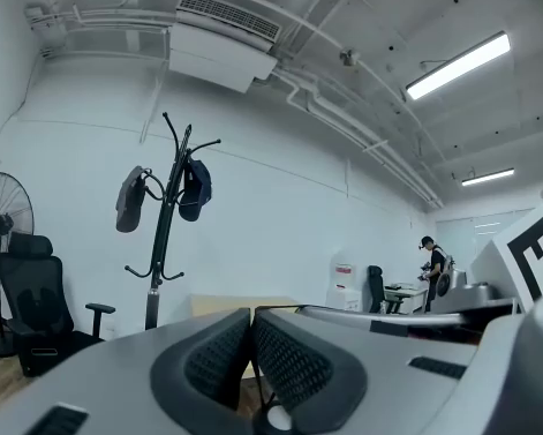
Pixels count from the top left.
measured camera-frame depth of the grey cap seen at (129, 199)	0.67 meters
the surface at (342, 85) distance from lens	2.30 meters
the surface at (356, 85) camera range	2.33 meters
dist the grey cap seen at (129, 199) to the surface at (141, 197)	0.06 meters
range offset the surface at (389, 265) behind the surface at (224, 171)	1.30 meters
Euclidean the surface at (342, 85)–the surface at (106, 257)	3.69 meters
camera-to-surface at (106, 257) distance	1.10 meters
